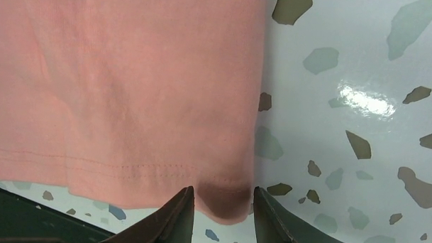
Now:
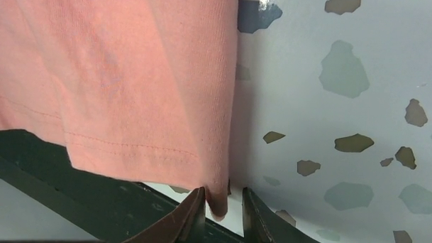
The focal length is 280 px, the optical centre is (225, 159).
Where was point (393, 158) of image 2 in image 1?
[305, 197]
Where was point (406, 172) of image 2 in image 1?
[315, 206]
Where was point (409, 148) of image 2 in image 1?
[314, 190]
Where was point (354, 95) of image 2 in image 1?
[275, 158]
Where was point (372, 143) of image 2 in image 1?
[291, 188]
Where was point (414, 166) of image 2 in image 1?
[319, 202]
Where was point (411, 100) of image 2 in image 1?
[310, 161]
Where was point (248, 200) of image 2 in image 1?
on the gripper
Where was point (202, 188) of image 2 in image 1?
on the gripper
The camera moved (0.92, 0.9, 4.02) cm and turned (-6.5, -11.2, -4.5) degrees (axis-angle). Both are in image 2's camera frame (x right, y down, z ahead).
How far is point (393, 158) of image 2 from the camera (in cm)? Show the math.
In image 1: (305, 197)
Lens distortion: small
Without the rotation = (305, 197) rotated by (6.5, 11.2, 4.5) degrees = (365, 175)
Shift in x = 365 − 393 = -28 px
Pixels from centre = 365 − 225 = 140 px
Depth = (focal length × move right − pixels from centre × move ahead) ÷ shift = (280 × 0.92 − 140 × 4.02) ÷ (-28) = (257.6 − 562.8) ÷ (-28) = -305.2 ÷ (-28) = 10.9 cm
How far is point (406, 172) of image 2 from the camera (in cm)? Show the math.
In image 1: (315, 206)
Lens distortion: small
Without the rotation = (315, 206) rotated by (6.5, 11.2, 4.5) degrees = (375, 186)
Shift in x = 375 − 406 = -31 px
Pixels from centre = 375 − 225 = 150 px
Depth = (focal length × move right − pixels from centre × move ahead) ÷ shift = (280 × 0.92 − 150 × 4.02) ÷ (-31) = (257.6 − 603) ÷ (-31) = -345.4 ÷ (-31) = 11.1 cm
